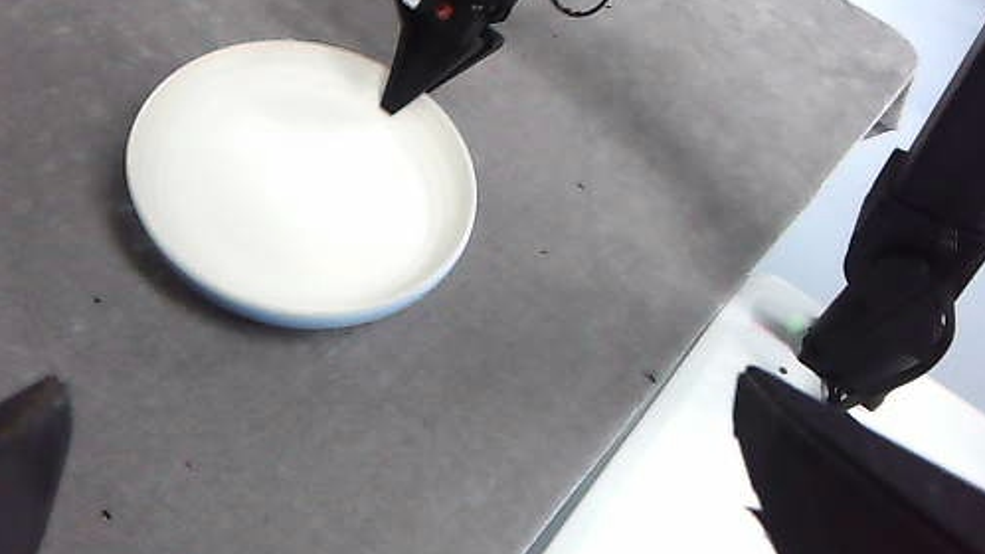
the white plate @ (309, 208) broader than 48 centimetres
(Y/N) N
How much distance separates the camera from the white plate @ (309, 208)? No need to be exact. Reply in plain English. The z-distance from the camera to the white plate @ (309, 208) is 56 centimetres.
